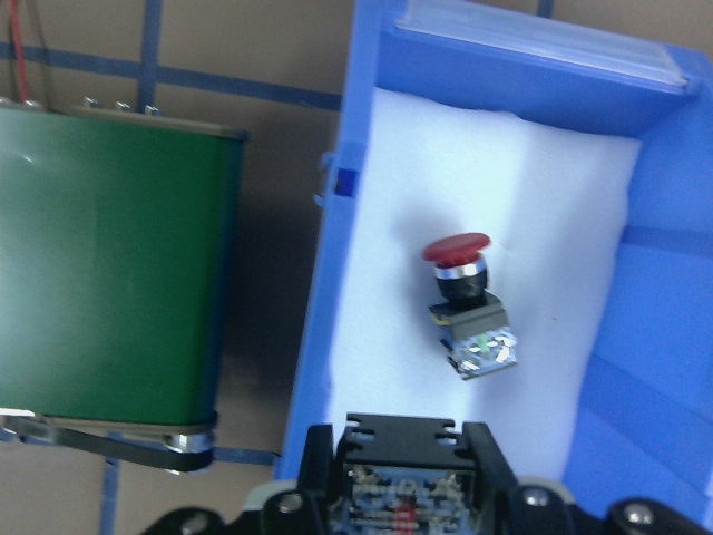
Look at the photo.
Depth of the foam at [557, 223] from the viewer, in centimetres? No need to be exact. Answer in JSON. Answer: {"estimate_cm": 31}
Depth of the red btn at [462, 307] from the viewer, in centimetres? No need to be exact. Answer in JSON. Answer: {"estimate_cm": 29}
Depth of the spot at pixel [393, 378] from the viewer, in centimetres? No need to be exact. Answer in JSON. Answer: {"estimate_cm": 32}
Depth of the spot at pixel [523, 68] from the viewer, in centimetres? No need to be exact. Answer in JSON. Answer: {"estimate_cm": 27}
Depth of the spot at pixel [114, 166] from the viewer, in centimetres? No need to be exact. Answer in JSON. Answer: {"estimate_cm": 25}
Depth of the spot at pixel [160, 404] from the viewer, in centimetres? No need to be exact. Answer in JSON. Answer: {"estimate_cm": 26}
